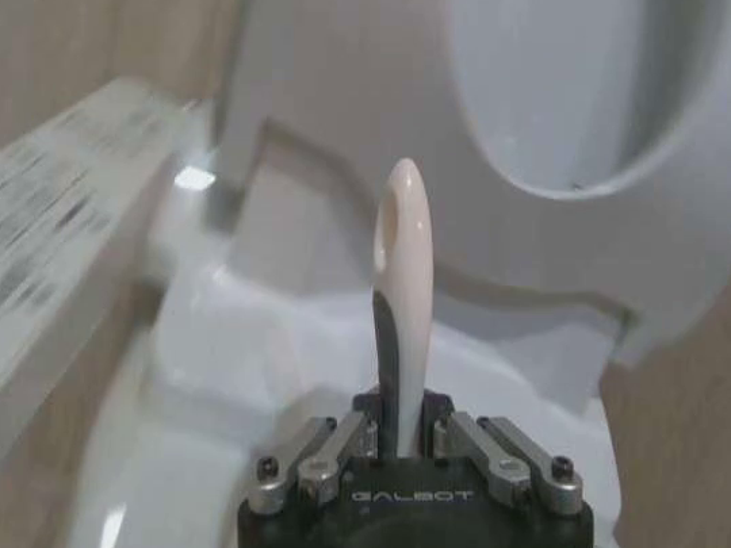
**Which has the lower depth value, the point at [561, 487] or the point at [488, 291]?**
The point at [561, 487].

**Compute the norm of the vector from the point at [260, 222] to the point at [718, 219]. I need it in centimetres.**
Approximately 33.1 centimeters.

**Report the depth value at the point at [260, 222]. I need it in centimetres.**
Approximately 29.9 centimeters.

